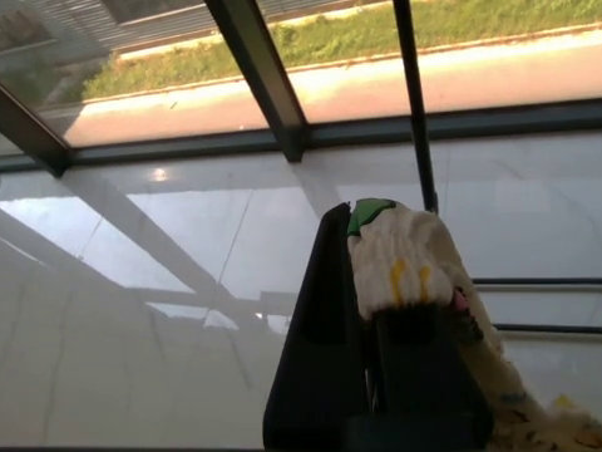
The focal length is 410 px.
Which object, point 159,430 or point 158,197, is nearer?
point 159,430

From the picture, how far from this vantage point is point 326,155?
135.2 centimetres

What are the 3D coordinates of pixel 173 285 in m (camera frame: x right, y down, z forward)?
(-0.388, 0.182, 1.272)

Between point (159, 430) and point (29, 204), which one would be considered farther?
point (29, 204)

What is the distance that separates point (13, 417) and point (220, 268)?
71.9 centimetres

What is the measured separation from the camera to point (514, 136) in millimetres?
1173

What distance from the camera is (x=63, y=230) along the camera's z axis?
156.6 centimetres

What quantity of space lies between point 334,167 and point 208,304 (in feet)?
1.876

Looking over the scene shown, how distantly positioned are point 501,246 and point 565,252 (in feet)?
0.480

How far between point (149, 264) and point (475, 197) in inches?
40.22

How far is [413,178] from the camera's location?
4.010 ft

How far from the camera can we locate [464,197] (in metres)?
1.139

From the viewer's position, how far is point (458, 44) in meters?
1.159

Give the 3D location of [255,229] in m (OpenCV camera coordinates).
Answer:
(-0.141, 0.009, 1.293)

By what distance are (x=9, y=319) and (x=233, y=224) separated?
0.825 metres

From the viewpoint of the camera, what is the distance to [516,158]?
3.739 feet

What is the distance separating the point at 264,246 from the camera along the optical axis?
1.252 metres

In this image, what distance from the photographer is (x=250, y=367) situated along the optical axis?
108.2 centimetres

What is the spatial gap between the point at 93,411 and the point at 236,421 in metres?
0.425

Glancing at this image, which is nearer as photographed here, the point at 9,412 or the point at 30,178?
the point at 9,412

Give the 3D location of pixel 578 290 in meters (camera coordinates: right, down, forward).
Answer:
(0.659, 0.153, 0.941)
